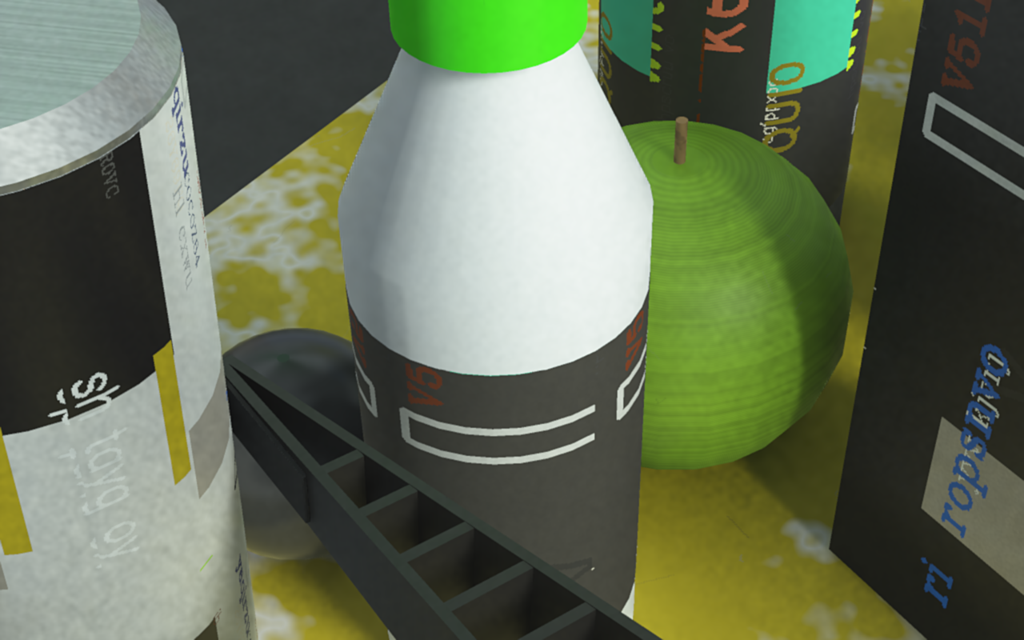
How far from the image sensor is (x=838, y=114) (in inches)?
15.21

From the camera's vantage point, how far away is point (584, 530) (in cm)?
28.0

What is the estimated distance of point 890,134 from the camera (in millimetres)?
458

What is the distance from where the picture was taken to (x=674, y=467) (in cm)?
33.7

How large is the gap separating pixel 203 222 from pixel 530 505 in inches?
3.85

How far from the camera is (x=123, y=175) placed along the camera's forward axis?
16.6 centimetres

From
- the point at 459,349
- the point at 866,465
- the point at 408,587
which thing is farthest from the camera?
the point at 866,465

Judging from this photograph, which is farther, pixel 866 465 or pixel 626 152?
pixel 866 465

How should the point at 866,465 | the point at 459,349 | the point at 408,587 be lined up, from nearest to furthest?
the point at 408,587, the point at 459,349, the point at 866,465

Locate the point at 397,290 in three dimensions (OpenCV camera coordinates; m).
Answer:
(-0.018, -0.005, 0.243)

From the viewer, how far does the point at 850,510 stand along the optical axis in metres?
0.33

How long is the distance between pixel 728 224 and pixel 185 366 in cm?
15.1

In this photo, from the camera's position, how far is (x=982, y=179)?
254mm

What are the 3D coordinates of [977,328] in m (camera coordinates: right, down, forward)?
(0.081, 0.001, 0.269)

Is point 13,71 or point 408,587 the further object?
point 408,587

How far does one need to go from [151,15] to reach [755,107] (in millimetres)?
220

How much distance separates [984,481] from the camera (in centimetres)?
28.3

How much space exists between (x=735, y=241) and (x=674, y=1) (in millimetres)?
76

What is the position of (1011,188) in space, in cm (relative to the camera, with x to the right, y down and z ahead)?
(8.0, -2.1, 24.9)

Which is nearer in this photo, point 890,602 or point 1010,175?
point 1010,175

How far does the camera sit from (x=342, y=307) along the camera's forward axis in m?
0.40

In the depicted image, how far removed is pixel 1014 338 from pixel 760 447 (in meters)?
0.09

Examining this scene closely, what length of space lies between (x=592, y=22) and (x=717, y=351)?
0.23 meters
